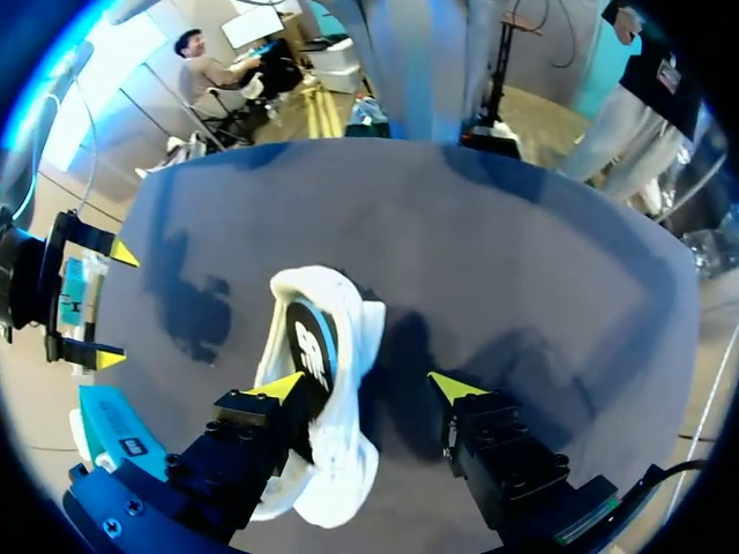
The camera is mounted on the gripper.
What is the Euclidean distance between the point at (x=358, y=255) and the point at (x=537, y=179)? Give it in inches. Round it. about 11 inches
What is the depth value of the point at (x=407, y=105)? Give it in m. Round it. about 0.52 metres
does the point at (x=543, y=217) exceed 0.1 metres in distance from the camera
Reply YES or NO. YES
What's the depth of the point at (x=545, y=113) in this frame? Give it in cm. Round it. about 114 centimetres
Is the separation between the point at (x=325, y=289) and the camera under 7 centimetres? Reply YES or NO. NO
